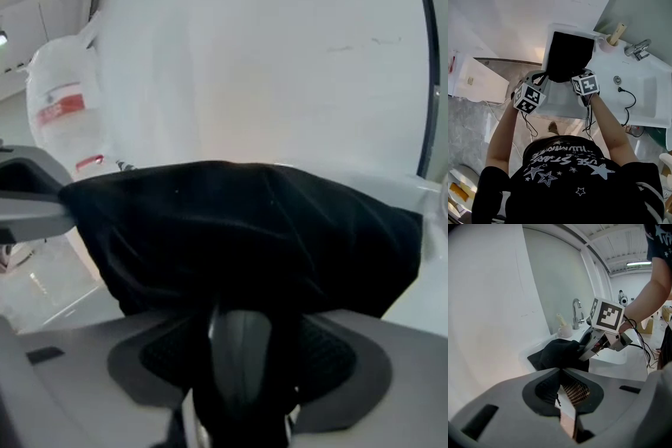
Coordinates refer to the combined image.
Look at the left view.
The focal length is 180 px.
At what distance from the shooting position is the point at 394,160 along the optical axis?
0.608ft

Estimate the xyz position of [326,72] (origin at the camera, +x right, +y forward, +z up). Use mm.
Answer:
(156, 197, 238)

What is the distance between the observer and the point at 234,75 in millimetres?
333

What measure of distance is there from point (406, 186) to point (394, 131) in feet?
0.27

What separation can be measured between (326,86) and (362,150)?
119 millimetres

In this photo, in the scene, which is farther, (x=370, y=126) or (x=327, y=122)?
(x=327, y=122)

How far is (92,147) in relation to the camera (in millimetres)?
548

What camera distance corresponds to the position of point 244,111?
36.5 cm

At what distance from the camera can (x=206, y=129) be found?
1.645ft

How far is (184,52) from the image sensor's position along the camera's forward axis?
41.5cm

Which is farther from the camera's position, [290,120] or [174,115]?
[174,115]

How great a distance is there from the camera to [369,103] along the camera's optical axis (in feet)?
0.58

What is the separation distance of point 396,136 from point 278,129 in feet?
0.70

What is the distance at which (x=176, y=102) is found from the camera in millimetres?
556

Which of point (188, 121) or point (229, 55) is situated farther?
point (188, 121)

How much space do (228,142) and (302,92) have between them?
0.787 feet

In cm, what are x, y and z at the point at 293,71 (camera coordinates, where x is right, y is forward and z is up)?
(11.6, 23.6, 26.8)
